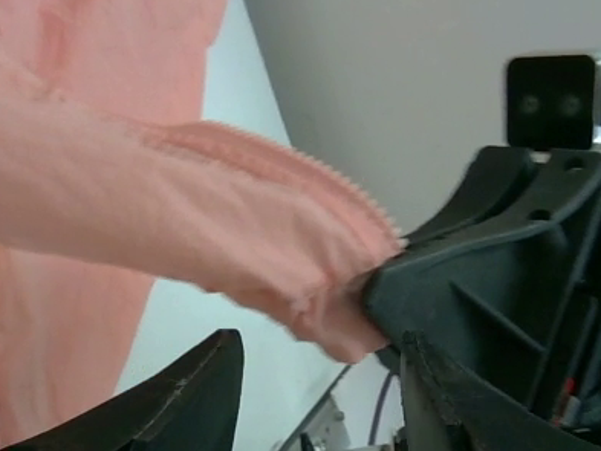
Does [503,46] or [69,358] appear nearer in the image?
[69,358]

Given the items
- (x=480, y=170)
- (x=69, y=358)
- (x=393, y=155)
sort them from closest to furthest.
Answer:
(x=480, y=170) → (x=69, y=358) → (x=393, y=155)

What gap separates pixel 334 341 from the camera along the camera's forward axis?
0.524 ft

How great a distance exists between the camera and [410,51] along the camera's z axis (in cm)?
73.2

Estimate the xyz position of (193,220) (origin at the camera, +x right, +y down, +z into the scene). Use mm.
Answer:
(-27, -1, 153)

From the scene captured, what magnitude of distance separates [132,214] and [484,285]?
0.336ft

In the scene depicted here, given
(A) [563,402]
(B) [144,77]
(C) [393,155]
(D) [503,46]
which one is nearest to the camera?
(A) [563,402]

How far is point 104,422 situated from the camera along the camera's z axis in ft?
0.291

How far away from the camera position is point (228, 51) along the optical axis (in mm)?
635

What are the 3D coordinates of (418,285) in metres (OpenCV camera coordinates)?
(0.031, 0.016, 0.155)

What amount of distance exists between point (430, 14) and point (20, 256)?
566 mm

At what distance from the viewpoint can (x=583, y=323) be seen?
191 millimetres

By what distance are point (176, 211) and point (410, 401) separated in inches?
2.91

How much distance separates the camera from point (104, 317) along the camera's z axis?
1.157 feet

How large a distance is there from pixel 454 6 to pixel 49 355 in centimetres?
59.2

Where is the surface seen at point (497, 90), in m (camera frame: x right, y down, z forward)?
(0.231, -0.157, 0.697)

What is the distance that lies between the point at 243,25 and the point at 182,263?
0.583 metres

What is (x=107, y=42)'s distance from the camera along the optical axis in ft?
1.285

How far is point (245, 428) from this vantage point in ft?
1.547

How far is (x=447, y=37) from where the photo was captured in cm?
71.1

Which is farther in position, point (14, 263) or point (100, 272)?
point (100, 272)

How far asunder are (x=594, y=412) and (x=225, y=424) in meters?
0.200

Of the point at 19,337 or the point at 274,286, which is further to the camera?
the point at 19,337
